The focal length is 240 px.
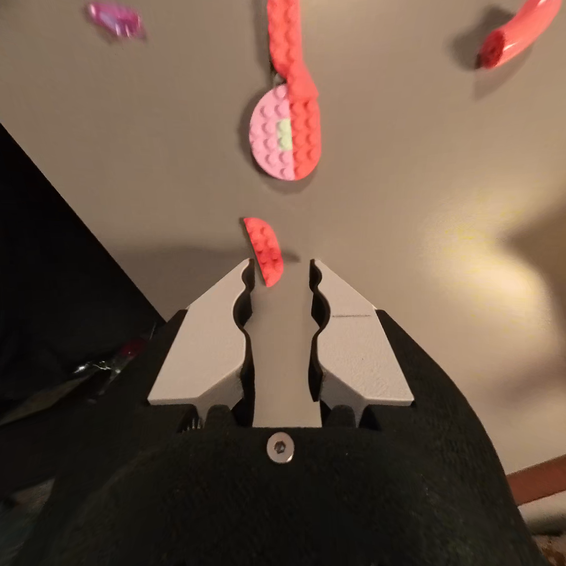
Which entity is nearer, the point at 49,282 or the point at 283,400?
the point at 283,400

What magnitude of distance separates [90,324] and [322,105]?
13.43 inches

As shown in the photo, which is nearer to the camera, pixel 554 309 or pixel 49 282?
pixel 554 309

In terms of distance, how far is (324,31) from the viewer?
0.13 meters

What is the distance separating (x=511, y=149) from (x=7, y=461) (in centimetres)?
58.4

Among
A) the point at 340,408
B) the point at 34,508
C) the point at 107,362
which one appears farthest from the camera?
the point at 34,508

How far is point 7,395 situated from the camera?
285 mm

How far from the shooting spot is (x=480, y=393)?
0.19 meters

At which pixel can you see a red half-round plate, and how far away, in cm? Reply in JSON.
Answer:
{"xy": [265, 251], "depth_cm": 15.9}

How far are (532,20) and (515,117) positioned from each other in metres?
0.04

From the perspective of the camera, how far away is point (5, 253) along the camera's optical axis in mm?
239

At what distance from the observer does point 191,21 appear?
5.00 inches

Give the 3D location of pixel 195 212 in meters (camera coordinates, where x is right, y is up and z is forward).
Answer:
(-0.057, 0.046, 0.155)

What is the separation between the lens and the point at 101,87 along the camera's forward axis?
137 mm

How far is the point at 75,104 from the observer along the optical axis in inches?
5.48

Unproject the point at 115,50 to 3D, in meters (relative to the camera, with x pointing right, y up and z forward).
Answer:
(-0.093, 0.129, 0.131)

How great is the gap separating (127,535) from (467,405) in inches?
3.07

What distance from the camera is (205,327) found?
86mm
